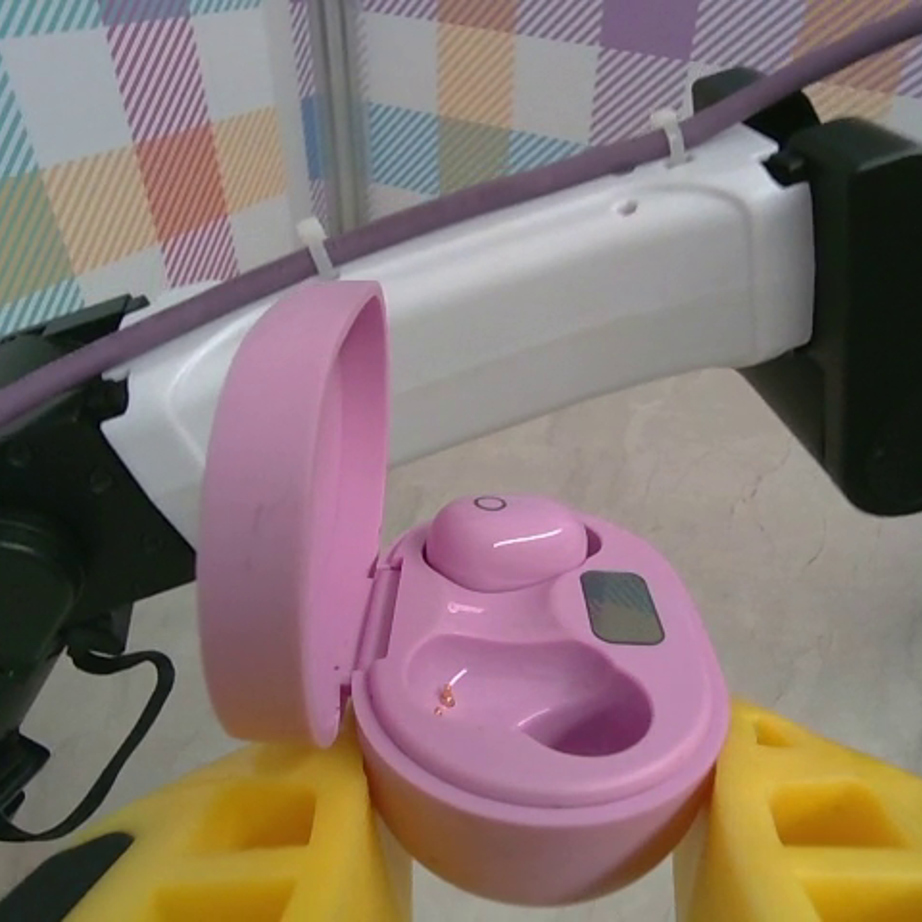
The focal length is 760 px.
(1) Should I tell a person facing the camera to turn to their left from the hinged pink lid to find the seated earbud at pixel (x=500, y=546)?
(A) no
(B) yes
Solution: (B) yes
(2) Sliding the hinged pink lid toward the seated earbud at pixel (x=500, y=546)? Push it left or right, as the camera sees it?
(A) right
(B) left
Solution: (A) right
